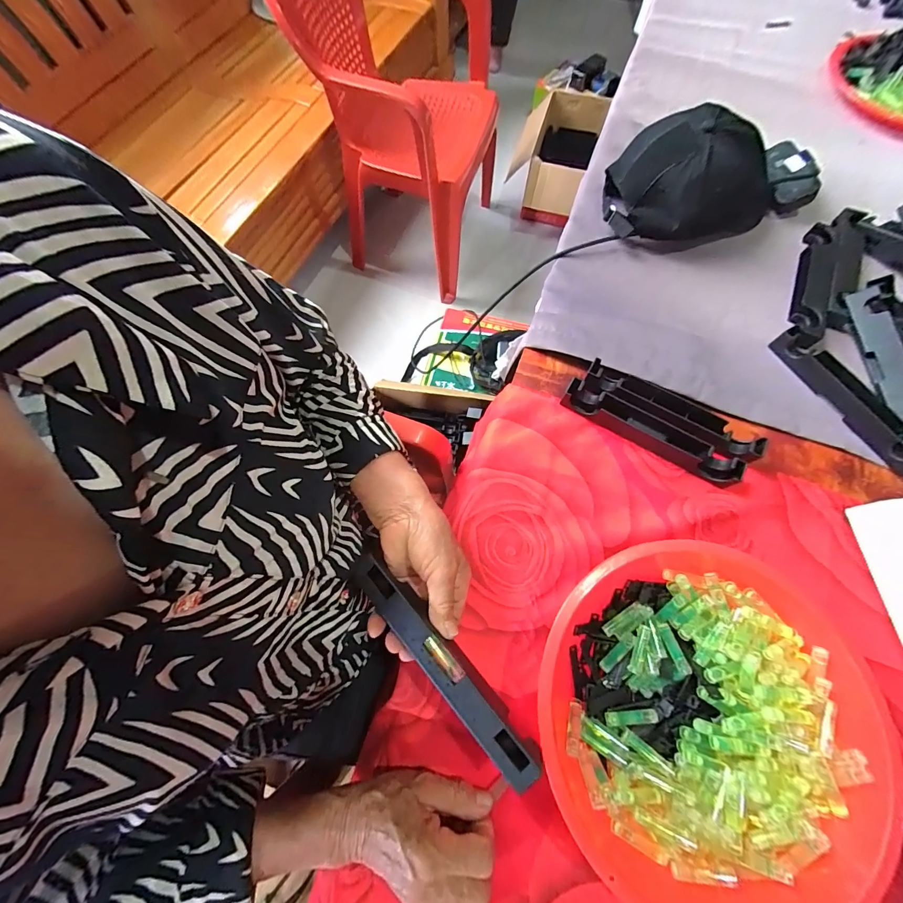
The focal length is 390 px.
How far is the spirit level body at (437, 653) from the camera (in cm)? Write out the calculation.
Edge pixels: (361, 556), (535, 783)
True size ≈ 21.8 cm
Apparent size = √((535 - 361)² + (783 - 556)²) = 286 px
Depth = focal length × true size / apparent size = 390 × 21.8 / 286 = 29.7 cm
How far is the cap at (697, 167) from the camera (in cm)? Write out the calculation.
Edge pixels: (603, 185), (770, 185)
True size ≈ 21.8 cm
Apparent size = 770 - 603 = 167 px
Depth = focal length × true size / apparent size = 390 × 21.8 / 167 = 50.9 cm
